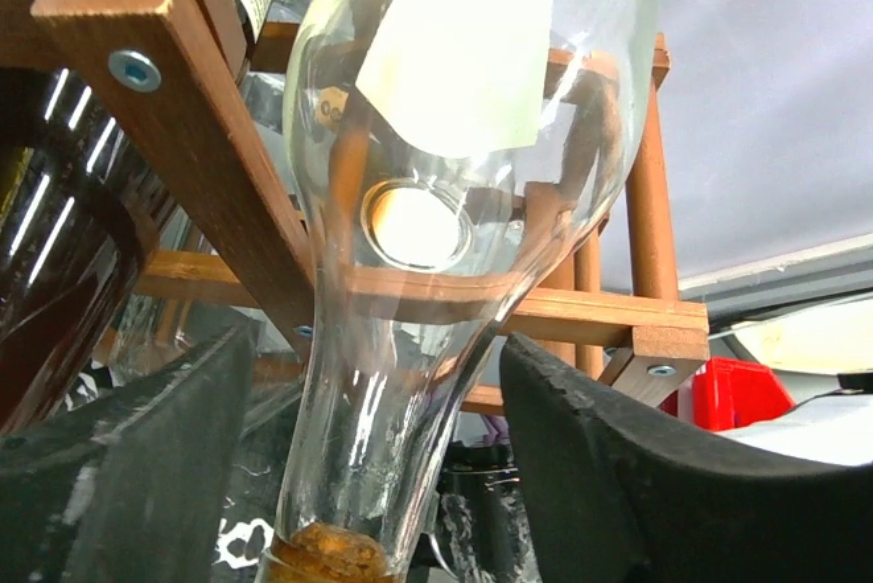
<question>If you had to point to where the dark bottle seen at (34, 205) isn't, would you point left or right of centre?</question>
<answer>right</answer>
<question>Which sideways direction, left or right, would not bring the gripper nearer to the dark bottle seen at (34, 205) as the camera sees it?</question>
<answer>right</answer>
